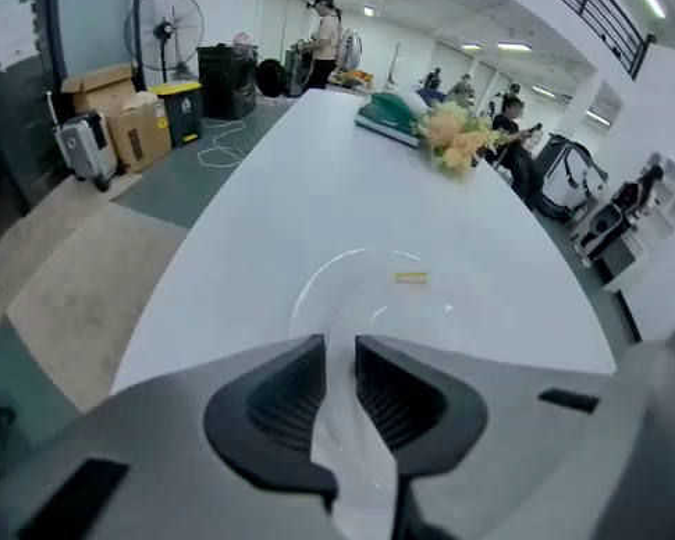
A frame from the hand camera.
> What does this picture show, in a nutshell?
It shows a gripper's view over a white table in a busy indoor workspace with people in the background.
> I'd like the distance from the camera to the spot at x=223, y=162. Use millimetres. Roughly is fine.
Approx. 1451 millimetres.
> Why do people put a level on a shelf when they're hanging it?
A level shows whether the shelf is perfectly horizontal.
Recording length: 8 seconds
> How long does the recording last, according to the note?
The recording lasts 8 seconds.
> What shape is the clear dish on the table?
It is round.
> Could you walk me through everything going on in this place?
A gripper with dark ribbed fingers hovers over a long white table, with a clear round dish beneath it and a bunch of peach and yellow flowers toward the far end. Around the table is a bright indoor workspace with cardboard boxes, a silver suitcase and a large fan on the left. Several people are standing or sitting in the background.
> Range to the plate seen at x=376, y=286? Use millimetres. Roughly is fine.
Approx. 197 millimetres.
